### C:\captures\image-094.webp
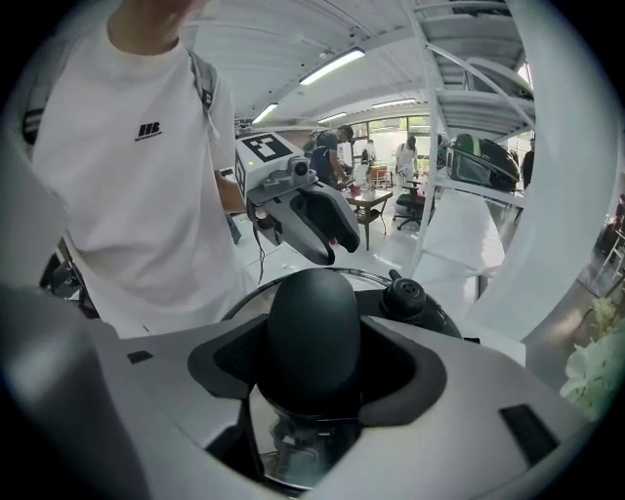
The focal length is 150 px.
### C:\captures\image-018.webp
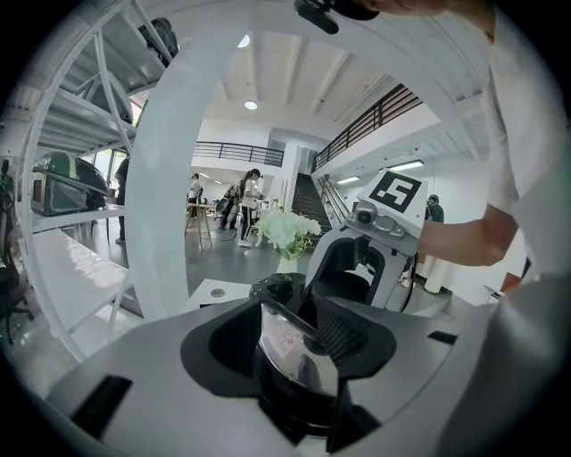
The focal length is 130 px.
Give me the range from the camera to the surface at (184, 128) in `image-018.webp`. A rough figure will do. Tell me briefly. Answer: Roughly 0.5 m.
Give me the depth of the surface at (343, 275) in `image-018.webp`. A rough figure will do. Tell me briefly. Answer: Around 0.2 m.
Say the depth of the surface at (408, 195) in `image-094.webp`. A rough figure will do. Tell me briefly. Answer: That's 2.2 m.
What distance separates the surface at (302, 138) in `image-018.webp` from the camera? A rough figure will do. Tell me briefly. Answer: Close to 5.6 m.
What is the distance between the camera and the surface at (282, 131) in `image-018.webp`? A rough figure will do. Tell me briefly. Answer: Roughly 5.4 m from the viewpoint.
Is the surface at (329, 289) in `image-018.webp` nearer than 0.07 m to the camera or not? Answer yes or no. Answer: No
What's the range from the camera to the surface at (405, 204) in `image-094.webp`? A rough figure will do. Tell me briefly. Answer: Roughly 2.2 m.
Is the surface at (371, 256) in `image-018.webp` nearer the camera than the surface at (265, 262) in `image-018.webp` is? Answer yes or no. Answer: Yes
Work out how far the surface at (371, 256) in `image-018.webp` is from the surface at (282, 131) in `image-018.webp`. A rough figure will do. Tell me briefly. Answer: Approximately 6.9 m.
